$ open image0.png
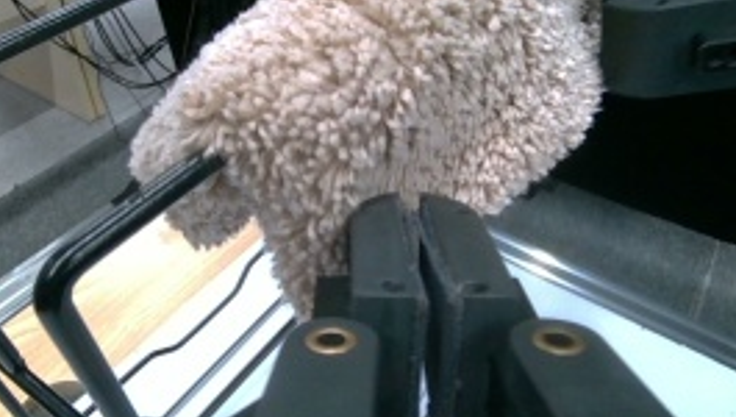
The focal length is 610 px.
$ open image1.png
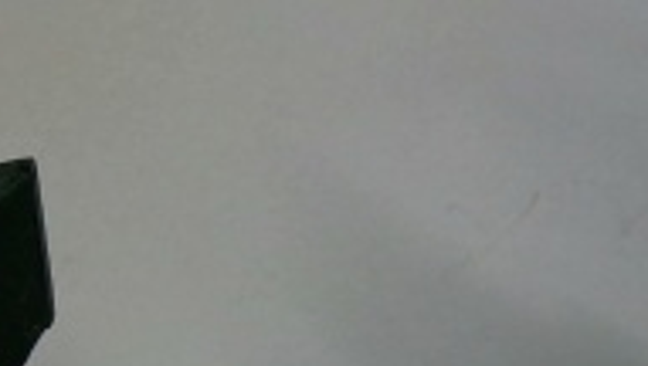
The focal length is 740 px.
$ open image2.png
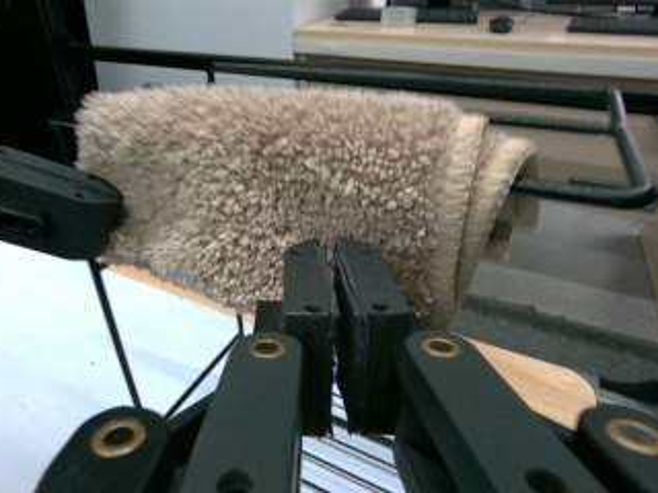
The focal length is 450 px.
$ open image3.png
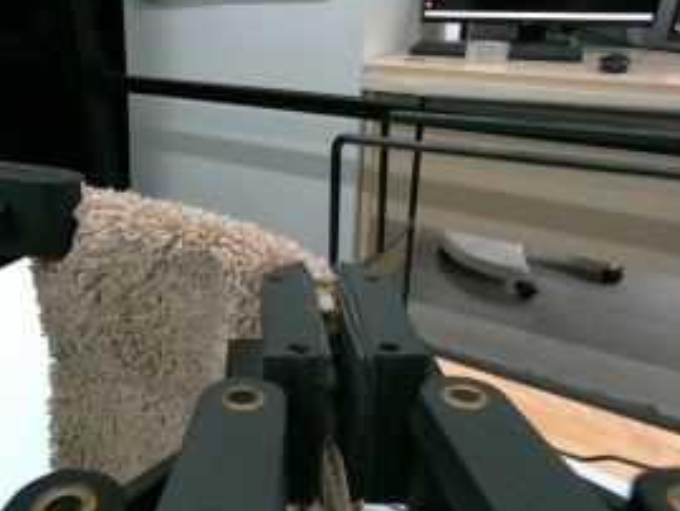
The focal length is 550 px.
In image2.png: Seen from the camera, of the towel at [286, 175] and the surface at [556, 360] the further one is the surface at [556, 360].
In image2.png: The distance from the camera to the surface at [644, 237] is 1.731m.
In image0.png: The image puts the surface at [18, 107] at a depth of 1.572m.
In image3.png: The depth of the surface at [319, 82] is 1.512m.
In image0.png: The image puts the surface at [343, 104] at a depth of 0.123m.
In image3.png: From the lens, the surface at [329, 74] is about 1.490m away.
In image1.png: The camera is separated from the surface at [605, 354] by 0.134m.
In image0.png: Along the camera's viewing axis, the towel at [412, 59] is 0.130m out.
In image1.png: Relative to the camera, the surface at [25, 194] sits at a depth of 0.088m.
